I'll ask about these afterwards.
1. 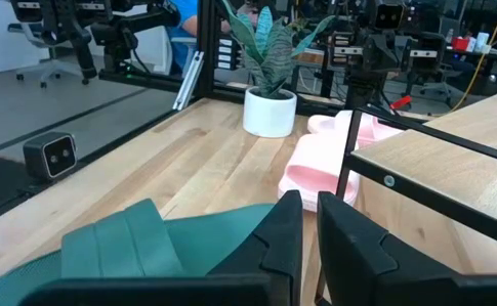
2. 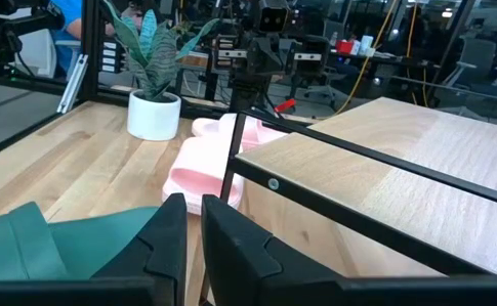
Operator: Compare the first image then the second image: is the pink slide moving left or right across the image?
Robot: Left
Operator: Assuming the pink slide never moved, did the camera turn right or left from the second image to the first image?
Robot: Left
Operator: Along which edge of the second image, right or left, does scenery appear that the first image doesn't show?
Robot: Right
